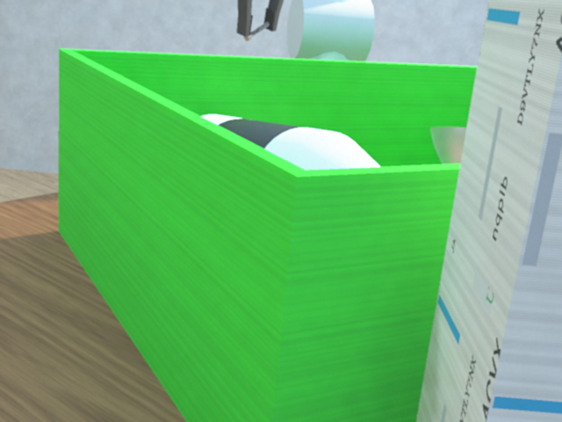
[request] Measured from the camera, is the spot at (524, 127) farther than the spot at (24, 354)?
[reply] No
[request] Measured from the camera, is the spot at (505, 99) farther than the spot at (374, 149)?
[reply] No
[request] Measured from the camera, is the spot at (25, 390) farther than the spot at (435, 158)?
[reply] No
[request] What's the range from the camera to the spot at (421, 266)? No need to be exact.
[reply] 23 centimeters
[request] What is the direct line distance between the spot at (505, 99) and the spot at (24, 354)? No need to be exact.
[reply] 25 centimeters
[request] Judging from the image, how far is the spot at (435, 158) from the spot at (374, 149)? No need to be exact.
[reply] 7 centimeters
